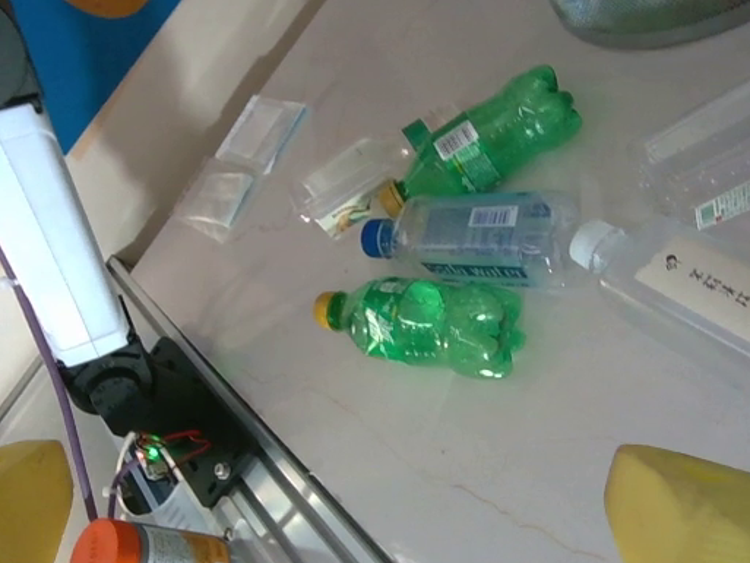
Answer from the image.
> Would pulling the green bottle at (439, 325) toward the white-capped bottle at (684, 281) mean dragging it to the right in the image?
yes
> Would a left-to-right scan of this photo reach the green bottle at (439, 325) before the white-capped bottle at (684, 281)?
yes
